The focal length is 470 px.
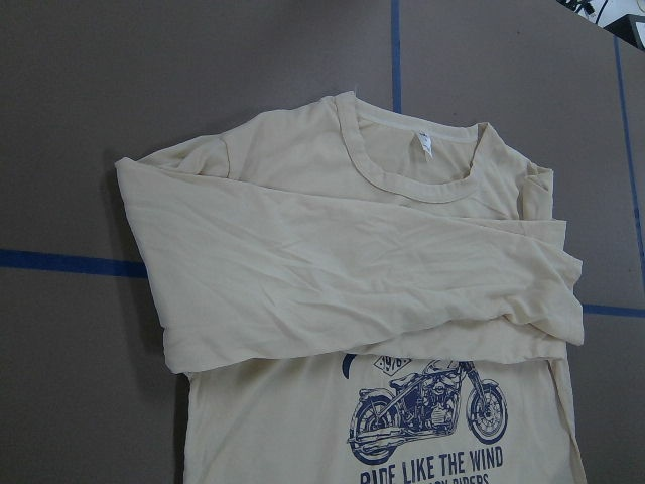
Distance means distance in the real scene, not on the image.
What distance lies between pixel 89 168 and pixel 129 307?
9.1cm

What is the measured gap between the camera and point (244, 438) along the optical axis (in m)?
0.310

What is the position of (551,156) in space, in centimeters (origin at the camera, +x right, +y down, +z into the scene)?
(26.8, -10.3, 54.8)

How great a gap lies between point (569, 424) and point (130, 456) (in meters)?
0.414

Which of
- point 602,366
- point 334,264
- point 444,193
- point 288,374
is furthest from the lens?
point 602,366

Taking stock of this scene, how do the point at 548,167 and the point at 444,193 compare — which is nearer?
the point at 444,193

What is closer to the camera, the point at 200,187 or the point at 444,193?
the point at 200,187

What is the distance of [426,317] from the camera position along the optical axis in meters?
0.383

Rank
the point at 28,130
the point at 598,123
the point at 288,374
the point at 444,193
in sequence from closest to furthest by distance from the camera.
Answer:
the point at 28,130 → the point at 288,374 → the point at 444,193 → the point at 598,123

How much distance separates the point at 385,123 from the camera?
0.424 metres

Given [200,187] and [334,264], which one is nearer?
[200,187]

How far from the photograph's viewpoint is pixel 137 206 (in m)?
0.299

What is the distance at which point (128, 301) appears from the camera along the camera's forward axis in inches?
11.52

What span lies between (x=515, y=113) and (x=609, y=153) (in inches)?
7.22

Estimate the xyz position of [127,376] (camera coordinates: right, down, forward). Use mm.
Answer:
(-119, 80, 284)

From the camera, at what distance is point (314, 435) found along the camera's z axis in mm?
336

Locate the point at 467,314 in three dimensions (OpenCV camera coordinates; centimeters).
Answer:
(12.7, 6.1, 41.3)

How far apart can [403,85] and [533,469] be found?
0.383m

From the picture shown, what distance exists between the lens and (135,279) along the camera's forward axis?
29.7cm

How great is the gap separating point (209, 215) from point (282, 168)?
7.4cm

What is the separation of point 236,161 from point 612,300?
1.571 ft

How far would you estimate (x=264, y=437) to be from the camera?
317mm

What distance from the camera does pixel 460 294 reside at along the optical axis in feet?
1.375
